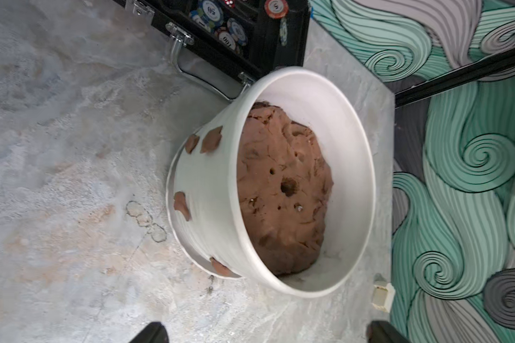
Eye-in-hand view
Compute the up-down displacement of the black case at column 171, row 0 from the gripper's pointing axis in the gripper's frame.
=> 16.6 cm up
The black case at column 171, row 0 on the left side of the tool? Reply YES or NO.
=> YES
What is the depth value of the black case at column 171, row 0?
=> Approx. 30.7 cm
